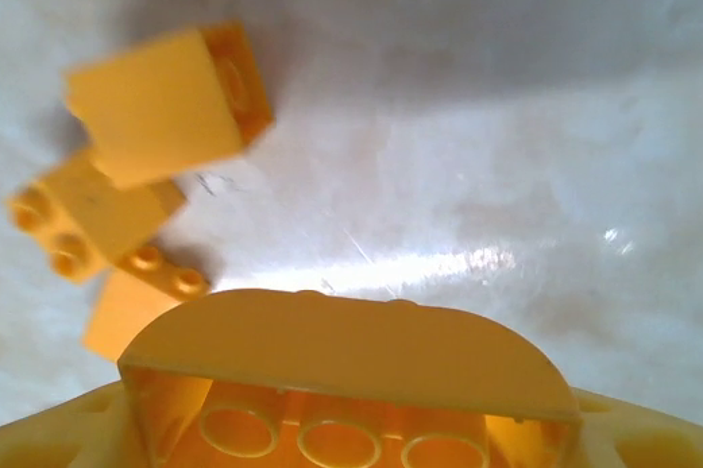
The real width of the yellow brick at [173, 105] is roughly 3.0 centimeters.
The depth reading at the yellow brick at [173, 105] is 12.7 centimeters.
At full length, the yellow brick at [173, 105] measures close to 4.8 centimeters.
